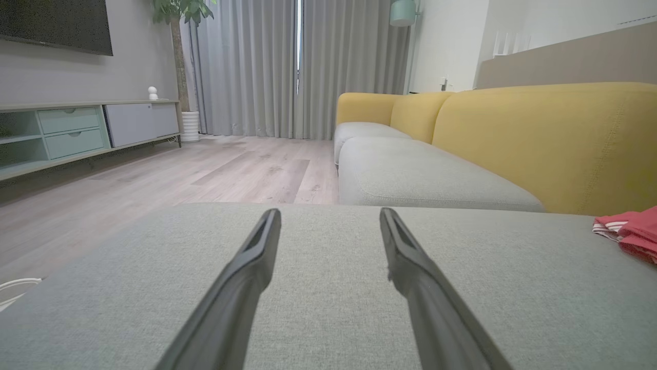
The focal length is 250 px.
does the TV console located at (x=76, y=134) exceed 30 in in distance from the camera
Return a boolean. true
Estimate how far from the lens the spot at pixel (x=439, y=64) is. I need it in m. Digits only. 2.283
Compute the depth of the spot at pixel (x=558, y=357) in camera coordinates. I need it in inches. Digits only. 7.8
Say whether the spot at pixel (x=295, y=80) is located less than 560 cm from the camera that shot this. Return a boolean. true
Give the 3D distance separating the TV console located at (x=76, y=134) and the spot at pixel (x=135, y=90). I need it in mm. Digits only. 1128
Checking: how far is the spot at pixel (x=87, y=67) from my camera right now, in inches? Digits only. 75.0
